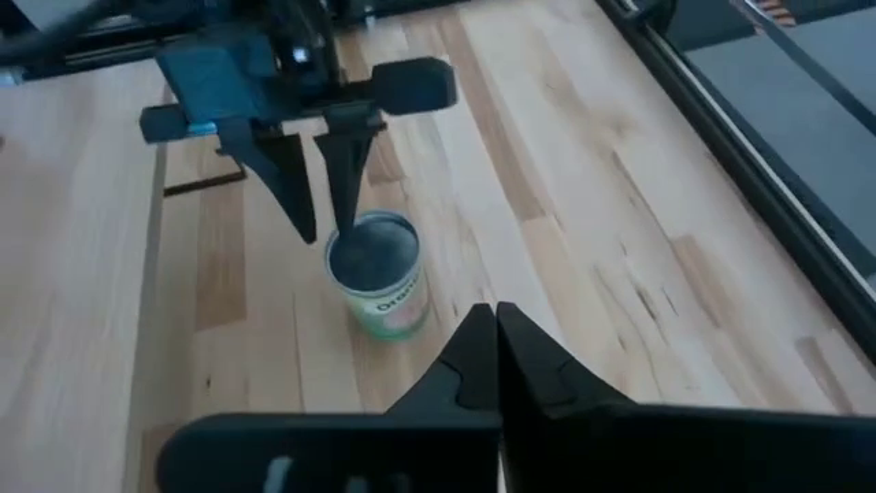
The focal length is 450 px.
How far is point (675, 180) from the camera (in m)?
0.456
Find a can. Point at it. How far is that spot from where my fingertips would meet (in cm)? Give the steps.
Where the fingertips would meet: at (485, 327), depth ~ 10.9 cm
Can: at (372, 255), depth ~ 30.5 cm
Ahead = object depth - fingertip depth = 30.5 - 10.9 = 19.6 cm
Right of the fingertips ~ -5.8 cm
Down from the fingertips ~ -1.6 cm
Distance = sqrt(ahead**2 + right**2 + down**2) = sqrt(19.6**2 + (-5.8)**2 + (-1.6)**2) = 20.5 cm
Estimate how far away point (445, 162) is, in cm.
48.4
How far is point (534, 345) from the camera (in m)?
0.081
